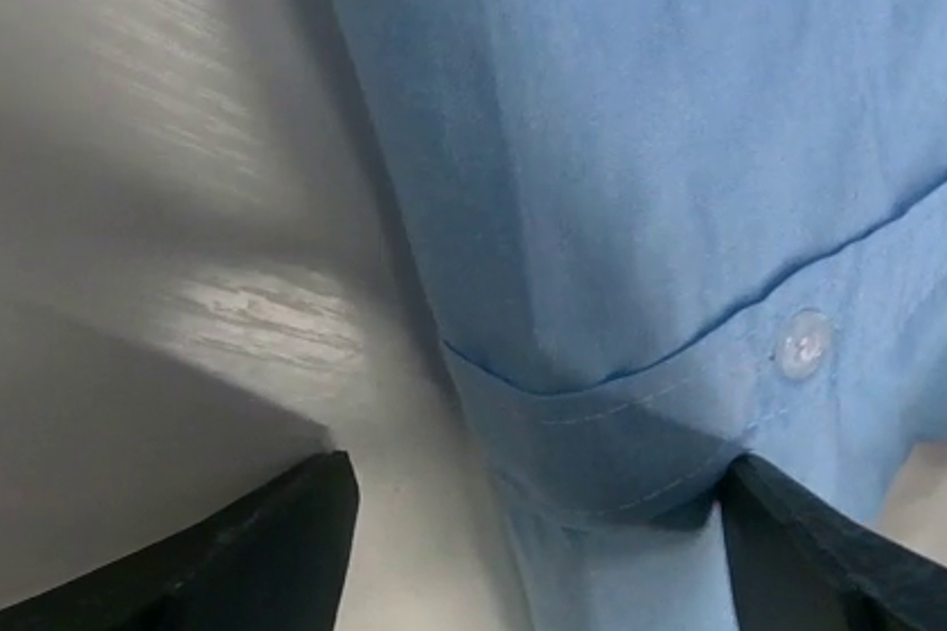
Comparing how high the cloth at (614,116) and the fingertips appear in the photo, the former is higher.
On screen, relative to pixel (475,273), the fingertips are lower.
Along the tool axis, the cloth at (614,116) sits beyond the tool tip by 21 mm.
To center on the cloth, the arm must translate right.
